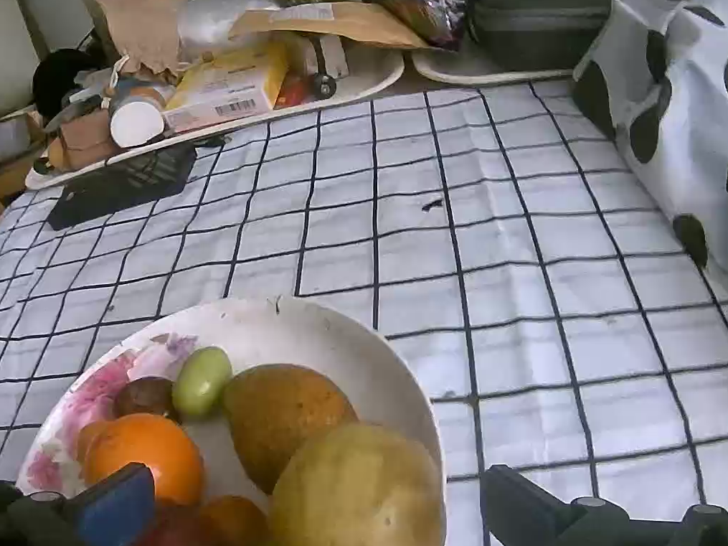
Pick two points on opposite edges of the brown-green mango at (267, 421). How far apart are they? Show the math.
Physical size ≈ 4.6 cm
Edges: (235, 450), (322, 374)
Size in the image = √((322 − 235)² + (450 − 374)²) = 116 px
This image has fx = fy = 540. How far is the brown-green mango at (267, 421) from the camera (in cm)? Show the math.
Depth = focal length × physical size / size in the image = 540 × 4.6 / 116 = 21.4 cm
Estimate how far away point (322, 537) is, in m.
0.122
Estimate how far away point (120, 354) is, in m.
0.271
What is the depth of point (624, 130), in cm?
29.9
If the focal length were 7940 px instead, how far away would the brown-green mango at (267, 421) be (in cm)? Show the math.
Depth = focal length × physical size / size in the image = 7940 × 4.6 / 116 = 314.9 cm
